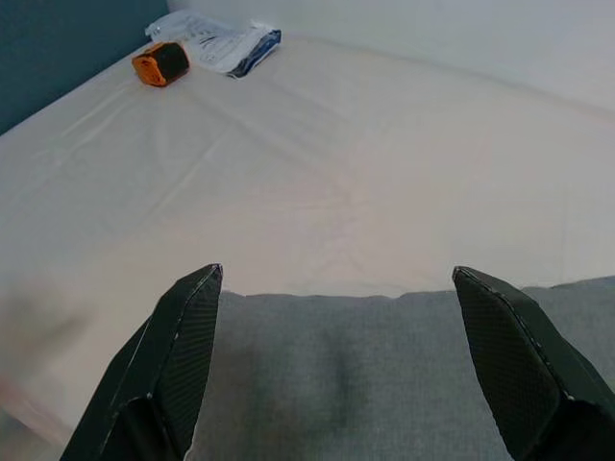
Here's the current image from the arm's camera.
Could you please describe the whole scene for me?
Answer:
A pale, lightly creased surface fills most of the view, with a dark grey piece of cloth lying across the near part of it between two black gripper fingers. At the far left there is a small orange and black object next to a crumpled white and dark plastic package. A dark teal area is visible in the top left corner.
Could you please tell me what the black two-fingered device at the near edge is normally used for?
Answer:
Gripping and picking up objects
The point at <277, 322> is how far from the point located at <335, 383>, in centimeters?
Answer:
6.1 cm
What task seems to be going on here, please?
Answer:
Possibly handling or folding cloth
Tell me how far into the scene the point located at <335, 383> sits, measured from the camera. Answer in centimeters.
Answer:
23.6 cm
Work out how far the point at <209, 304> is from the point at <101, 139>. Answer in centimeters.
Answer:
69.9 cm
